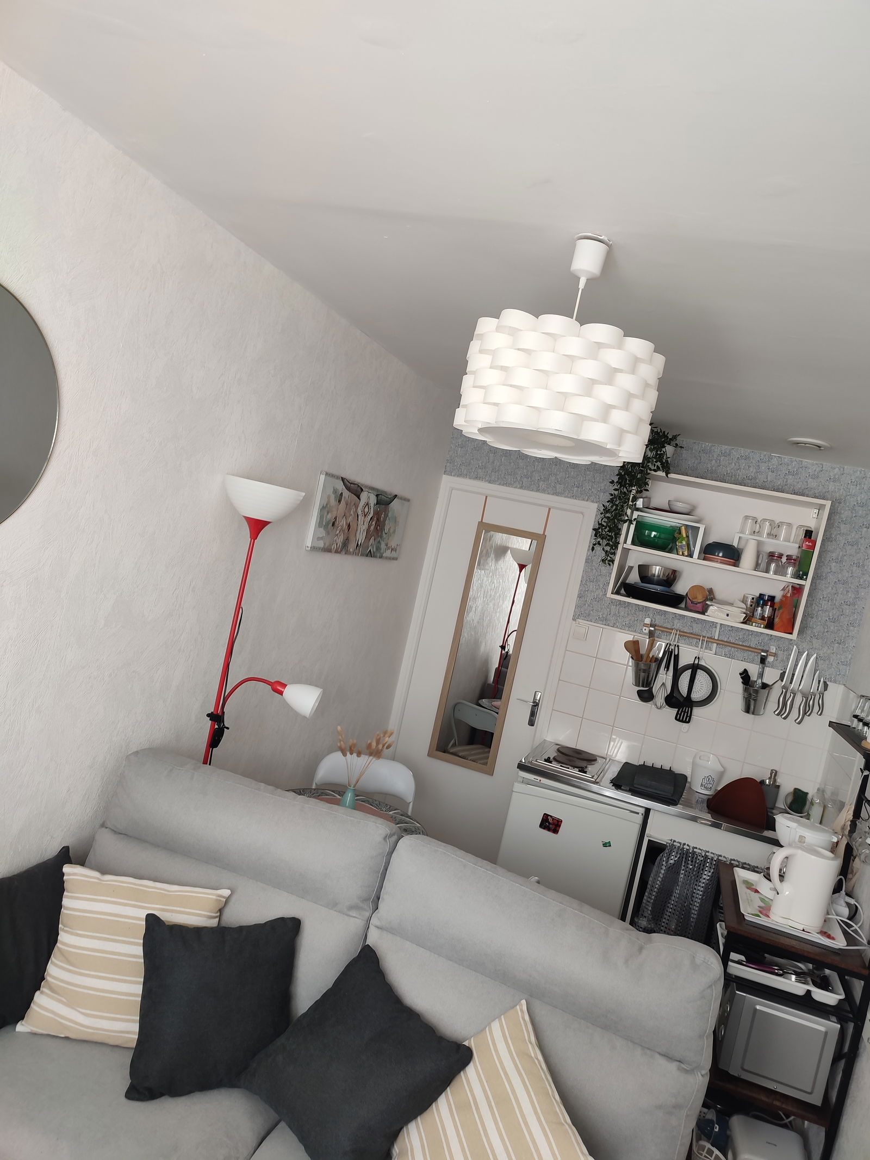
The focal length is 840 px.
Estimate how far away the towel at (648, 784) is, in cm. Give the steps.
Edge pixels: (616, 773), (684, 791)
True size ≈ 29.1 cm
Apparent size = √((684 − 616)² + (791 − 773)²) = 70 px
Distance from the camera = focal length × true size / apparent size = 840 × 29.1 / 70 = 349.2 cm
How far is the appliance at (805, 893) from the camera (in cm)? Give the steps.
Edge pixels: (812, 846), (789, 924)
True size ≈ 25.0 cm
Apparent size = √((812 − 789)² + (924 − 846)²) = 81 px
Distance from the camera = focal length × true size / apparent size = 840 × 25.0 / 81 = 259.3 cm
